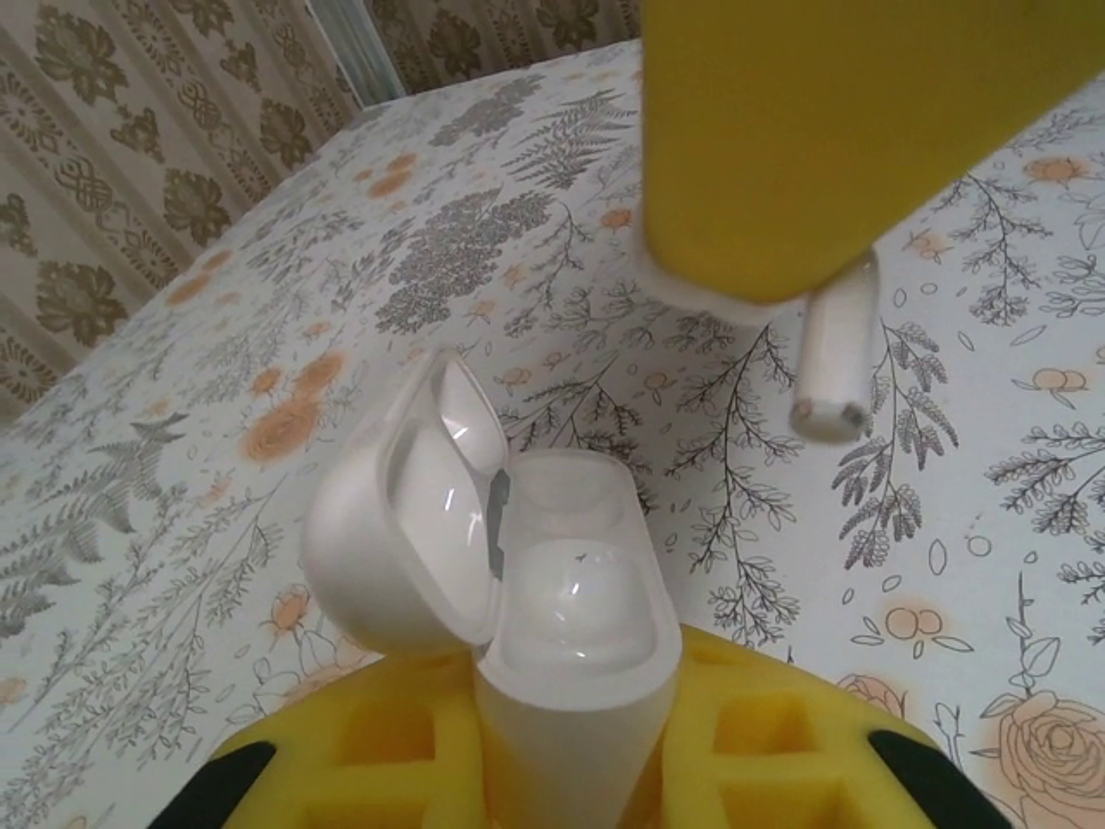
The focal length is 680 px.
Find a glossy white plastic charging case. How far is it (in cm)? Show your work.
Pixel: (446, 544)
Endpoints: (365, 416), (655, 743)
Span in pixels = sqrt((655 - 365)^2 + (743 - 416)^2) = 437 px
Actual span ≈ 4.5 cm
Distance from the camera = focal length * actual span / span in pixels = 680 * 4.5 / 437 = 7.0 cm
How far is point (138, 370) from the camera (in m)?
0.458
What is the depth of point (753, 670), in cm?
7.2
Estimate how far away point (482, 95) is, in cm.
63.5
